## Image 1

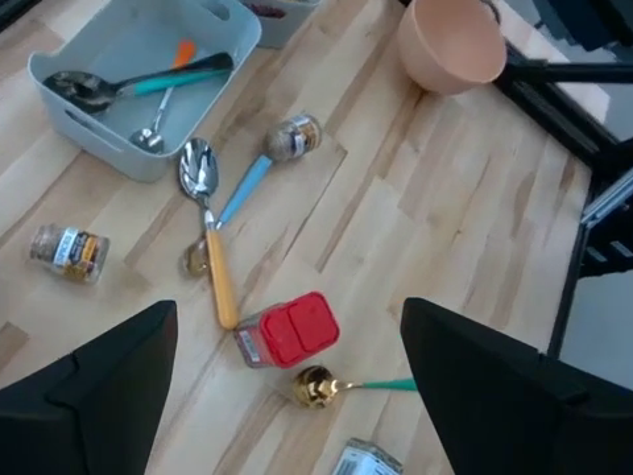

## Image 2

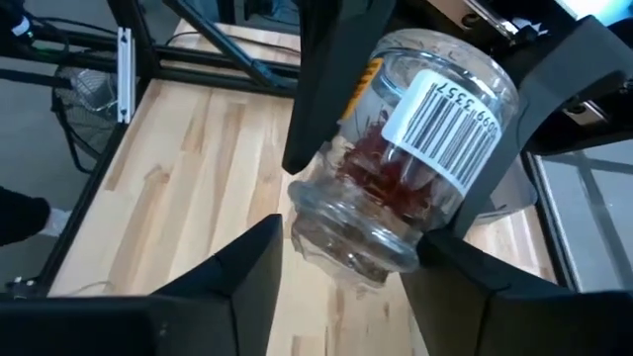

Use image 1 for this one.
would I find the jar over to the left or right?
left
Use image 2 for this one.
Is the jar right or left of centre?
right
